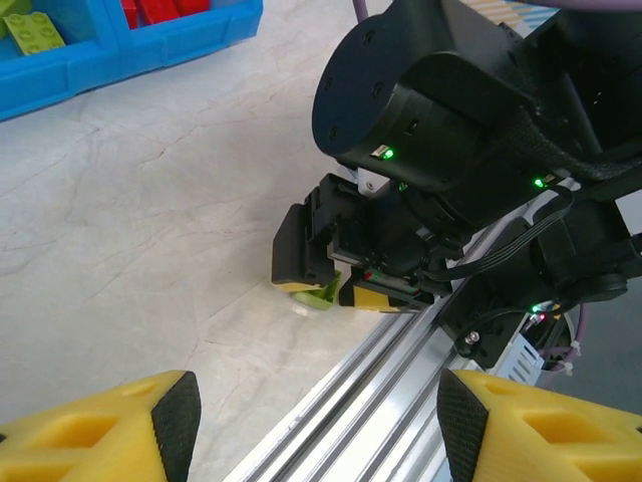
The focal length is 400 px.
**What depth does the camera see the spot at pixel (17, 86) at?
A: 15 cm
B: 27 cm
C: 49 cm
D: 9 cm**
B: 27 cm

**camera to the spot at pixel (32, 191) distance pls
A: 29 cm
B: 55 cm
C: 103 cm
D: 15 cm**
A: 29 cm

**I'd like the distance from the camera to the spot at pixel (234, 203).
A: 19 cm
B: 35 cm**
B: 35 cm

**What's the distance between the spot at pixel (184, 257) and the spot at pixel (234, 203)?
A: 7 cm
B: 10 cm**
A: 7 cm

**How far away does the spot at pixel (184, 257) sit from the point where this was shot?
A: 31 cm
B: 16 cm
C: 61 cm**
A: 31 cm

